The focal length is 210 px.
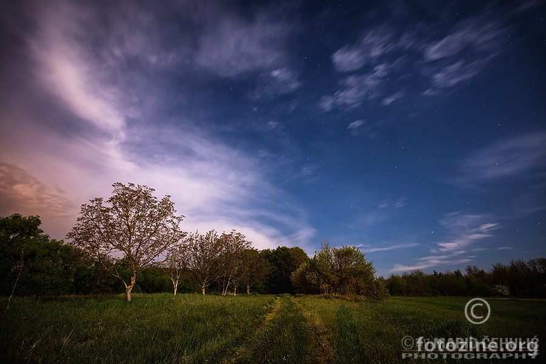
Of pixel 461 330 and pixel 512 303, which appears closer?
pixel 461 330

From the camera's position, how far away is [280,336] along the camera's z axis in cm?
672

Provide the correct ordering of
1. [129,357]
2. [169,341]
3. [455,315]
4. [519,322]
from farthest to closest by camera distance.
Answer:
[455,315]
[519,322]
[169,341]
[129,357]

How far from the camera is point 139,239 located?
1523 centimetres

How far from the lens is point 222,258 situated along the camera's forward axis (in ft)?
118

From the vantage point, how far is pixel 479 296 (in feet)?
172

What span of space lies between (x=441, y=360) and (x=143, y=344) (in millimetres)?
6949

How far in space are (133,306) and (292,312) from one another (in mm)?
9275

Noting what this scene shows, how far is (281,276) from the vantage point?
216 feet

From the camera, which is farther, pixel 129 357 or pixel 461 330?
pixel 461 330

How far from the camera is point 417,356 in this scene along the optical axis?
474 centimetres

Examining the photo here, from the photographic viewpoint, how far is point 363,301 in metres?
25.8

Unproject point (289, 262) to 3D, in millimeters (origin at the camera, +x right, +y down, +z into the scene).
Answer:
(5393, 26179, 66562)

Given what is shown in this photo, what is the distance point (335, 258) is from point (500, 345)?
3090cm

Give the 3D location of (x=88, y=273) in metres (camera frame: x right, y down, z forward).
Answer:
(-25.01, 12.48, 27.97)

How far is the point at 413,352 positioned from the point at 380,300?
1162 inches

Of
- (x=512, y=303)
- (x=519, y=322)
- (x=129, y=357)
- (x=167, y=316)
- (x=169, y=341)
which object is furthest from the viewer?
(x=512, y=303)

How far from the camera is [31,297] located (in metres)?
13.4

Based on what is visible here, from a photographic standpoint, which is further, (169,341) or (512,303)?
(512,303)

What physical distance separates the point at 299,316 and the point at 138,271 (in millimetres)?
12472

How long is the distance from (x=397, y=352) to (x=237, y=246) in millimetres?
36541

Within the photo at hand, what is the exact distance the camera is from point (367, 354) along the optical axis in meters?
4.79

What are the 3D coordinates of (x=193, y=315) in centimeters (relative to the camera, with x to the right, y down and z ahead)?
(-356, 601, 926)
